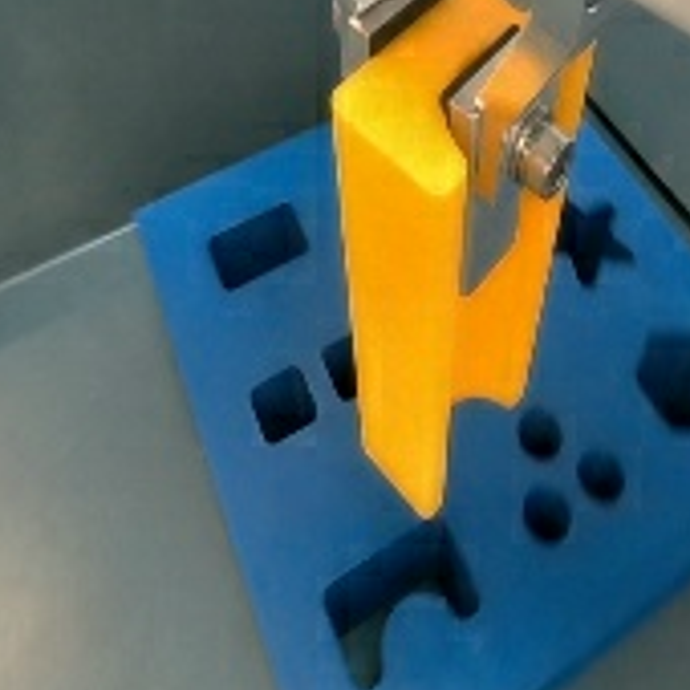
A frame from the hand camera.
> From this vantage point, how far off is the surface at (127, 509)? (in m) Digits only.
0.299
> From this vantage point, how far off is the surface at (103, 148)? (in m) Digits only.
0.357
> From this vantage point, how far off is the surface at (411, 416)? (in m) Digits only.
0.159
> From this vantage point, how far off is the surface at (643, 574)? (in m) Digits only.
0.221
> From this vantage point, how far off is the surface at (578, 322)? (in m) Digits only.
0.272
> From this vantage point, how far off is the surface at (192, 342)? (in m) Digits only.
0.278
